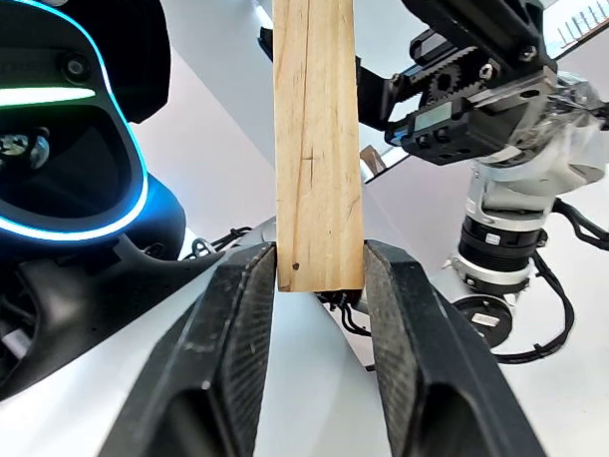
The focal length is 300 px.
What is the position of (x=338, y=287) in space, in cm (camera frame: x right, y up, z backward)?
(1.2, -2.0, -10.3)

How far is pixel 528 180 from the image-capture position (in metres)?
0.202

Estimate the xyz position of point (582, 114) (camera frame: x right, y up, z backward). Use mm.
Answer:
(159, 65, -168)

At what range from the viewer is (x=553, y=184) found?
202 mm

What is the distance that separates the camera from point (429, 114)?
16.3 centimetres

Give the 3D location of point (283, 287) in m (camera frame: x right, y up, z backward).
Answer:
(-0.007, -0.020, -0.103)

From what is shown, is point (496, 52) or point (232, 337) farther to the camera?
point (496, 52)

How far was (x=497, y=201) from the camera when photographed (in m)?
0.227

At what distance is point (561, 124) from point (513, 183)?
46 mm

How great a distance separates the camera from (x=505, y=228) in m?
0.234

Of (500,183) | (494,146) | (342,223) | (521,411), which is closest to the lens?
(521,411)

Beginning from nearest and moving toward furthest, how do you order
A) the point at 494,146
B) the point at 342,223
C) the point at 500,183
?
the point at 342,223 < the point at 494,146 < the point at 500,183

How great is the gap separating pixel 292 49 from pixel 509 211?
0.687 feet

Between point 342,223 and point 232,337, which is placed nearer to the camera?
point 232,337

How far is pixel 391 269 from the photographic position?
7.4 centimetres

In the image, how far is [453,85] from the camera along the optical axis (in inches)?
6.17

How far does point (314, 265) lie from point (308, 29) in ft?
0.280

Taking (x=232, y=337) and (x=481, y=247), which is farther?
(x=481, y=247)

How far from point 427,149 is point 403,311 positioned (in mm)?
136

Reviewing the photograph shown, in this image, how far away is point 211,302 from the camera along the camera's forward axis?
65mm

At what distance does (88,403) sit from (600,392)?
0.442m

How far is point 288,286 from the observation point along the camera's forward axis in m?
0.102

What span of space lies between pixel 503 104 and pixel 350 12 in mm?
91
